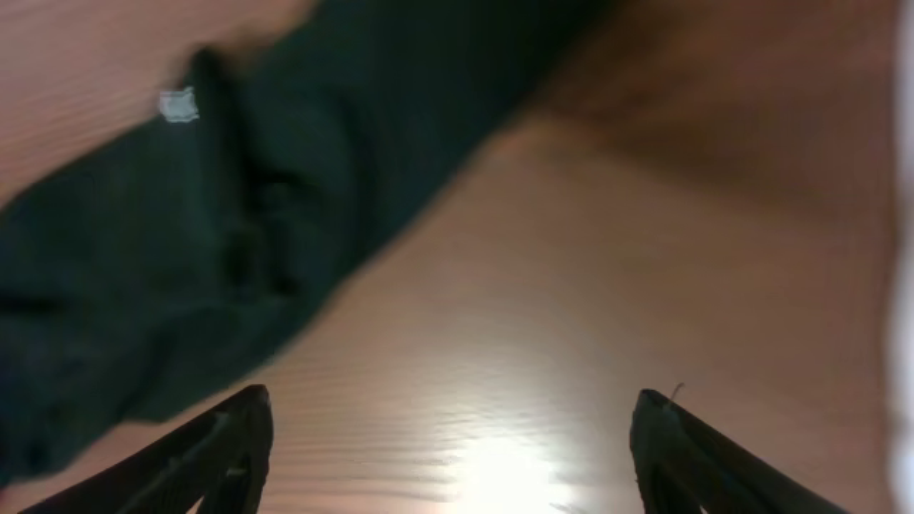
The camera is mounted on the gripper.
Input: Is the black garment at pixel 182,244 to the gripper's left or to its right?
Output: left
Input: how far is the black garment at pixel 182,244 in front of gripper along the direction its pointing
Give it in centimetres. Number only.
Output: 18.3
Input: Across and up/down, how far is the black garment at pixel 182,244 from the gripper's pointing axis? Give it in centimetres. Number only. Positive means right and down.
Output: [-16.5, 3.9]
